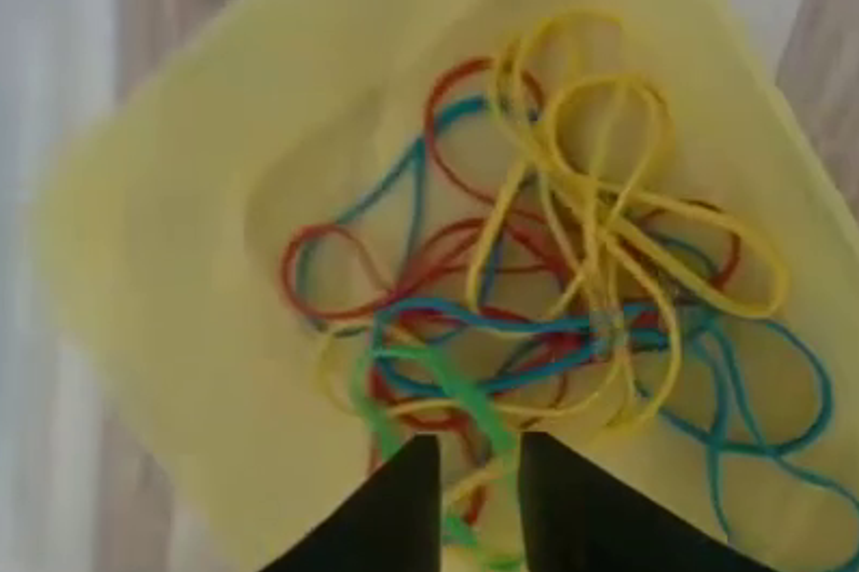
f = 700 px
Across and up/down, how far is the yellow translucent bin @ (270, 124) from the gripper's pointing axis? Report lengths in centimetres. 5.1 centimetres to the left, then 4.7 centimetres up
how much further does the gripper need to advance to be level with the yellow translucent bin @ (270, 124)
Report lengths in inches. ~3.9 inches
